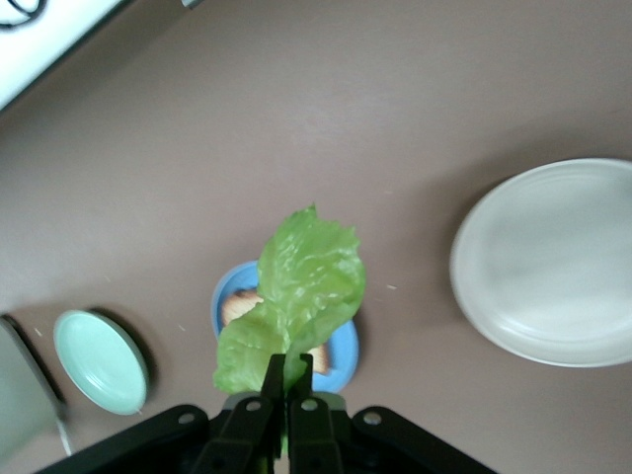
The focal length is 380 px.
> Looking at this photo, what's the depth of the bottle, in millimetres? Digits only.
Not in view
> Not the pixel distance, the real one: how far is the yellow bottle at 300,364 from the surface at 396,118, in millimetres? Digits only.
Yellow bottle not visible
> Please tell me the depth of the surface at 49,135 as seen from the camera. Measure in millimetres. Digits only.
557
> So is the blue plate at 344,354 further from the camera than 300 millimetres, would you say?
Yes
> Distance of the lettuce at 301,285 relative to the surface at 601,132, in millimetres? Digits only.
312
